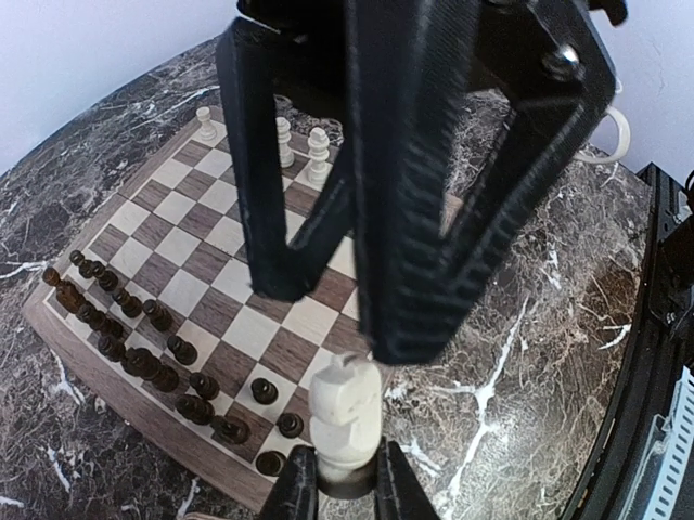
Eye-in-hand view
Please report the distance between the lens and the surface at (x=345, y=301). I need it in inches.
It's roughly 10.2 in from the lens.
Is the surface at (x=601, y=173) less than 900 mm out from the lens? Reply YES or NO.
YES
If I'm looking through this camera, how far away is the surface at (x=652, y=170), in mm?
It's 424 mm away.
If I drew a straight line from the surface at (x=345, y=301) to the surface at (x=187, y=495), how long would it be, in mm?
Estimated: 179 mm.
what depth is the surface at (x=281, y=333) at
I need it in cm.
24.6 cm from the camera.
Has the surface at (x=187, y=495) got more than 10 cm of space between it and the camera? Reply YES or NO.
YES
